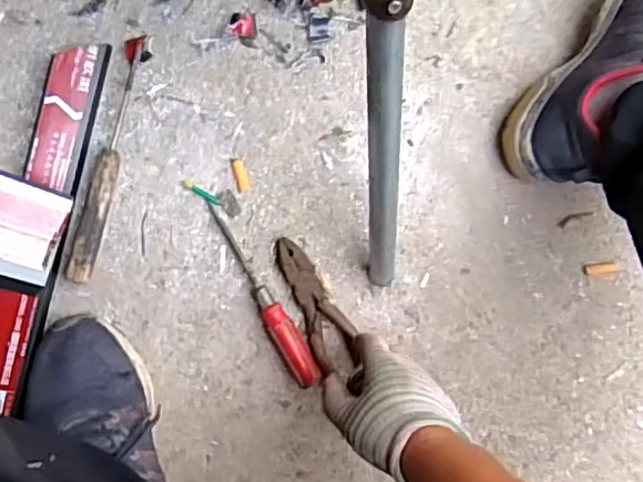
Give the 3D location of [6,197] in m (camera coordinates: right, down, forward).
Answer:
(-0.137, -0.019, 0.280)

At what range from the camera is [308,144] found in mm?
648

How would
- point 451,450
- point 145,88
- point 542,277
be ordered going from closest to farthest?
point 451,450
point 145,88
point 542,277

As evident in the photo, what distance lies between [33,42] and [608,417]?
69.3cm

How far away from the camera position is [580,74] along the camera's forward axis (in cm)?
61.1

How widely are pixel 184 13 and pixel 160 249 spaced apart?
229 millimetres

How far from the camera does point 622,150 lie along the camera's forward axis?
550mm

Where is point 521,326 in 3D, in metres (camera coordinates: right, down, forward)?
(0.209, 0.089, 0.682)

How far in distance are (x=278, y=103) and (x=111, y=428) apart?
33.9cm

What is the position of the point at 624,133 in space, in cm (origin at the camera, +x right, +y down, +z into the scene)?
(25.4, -9.0, 55.0)

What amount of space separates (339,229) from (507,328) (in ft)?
0.67

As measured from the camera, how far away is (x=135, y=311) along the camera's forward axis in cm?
62.5

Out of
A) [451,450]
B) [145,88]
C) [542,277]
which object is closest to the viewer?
[451,450]

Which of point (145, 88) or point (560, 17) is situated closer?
point (145, 88)

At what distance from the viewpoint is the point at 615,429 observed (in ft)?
2.30

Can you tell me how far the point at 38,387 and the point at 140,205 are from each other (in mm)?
190

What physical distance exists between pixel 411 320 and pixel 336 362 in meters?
0.09

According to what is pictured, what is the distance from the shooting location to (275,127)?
25.25 inches

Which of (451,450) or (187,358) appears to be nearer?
(451,450)

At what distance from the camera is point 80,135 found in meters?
0.60

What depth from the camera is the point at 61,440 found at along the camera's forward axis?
1.623 ft

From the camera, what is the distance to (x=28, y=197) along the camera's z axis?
0.938 feet
